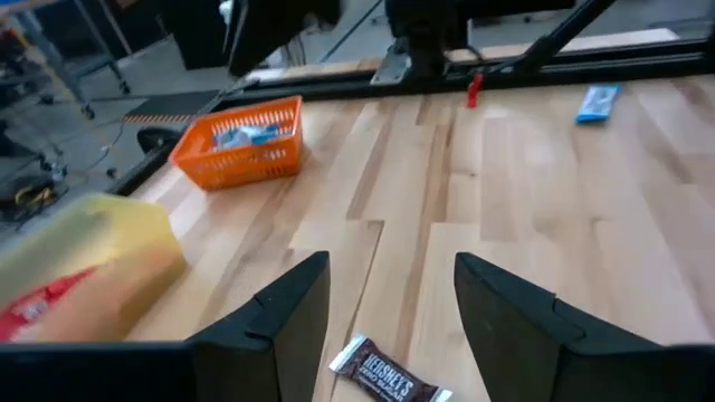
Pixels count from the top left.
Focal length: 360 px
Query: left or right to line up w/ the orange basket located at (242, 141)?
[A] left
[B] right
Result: [A]
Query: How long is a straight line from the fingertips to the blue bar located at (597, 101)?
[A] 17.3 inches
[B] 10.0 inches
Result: [A]
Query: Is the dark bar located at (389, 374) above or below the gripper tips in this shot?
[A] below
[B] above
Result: [A]
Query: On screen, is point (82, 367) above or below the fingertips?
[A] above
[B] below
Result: [B]
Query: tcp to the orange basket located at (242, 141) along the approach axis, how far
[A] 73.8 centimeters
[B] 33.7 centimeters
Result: [B]
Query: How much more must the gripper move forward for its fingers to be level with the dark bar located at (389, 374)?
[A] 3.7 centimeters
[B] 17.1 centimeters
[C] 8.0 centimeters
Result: [C]
